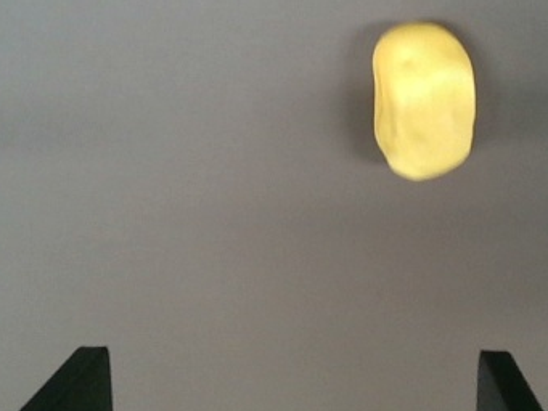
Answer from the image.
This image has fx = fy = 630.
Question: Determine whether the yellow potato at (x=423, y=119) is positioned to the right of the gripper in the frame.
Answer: yes

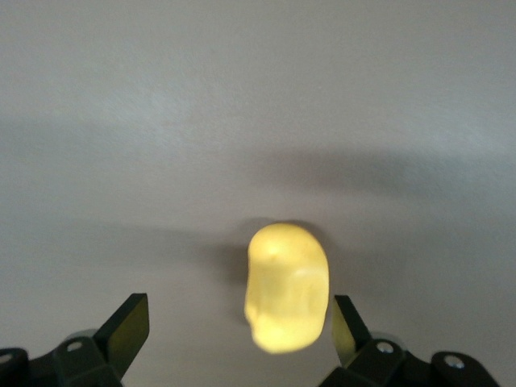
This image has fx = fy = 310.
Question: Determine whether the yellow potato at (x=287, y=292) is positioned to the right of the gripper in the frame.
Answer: yes

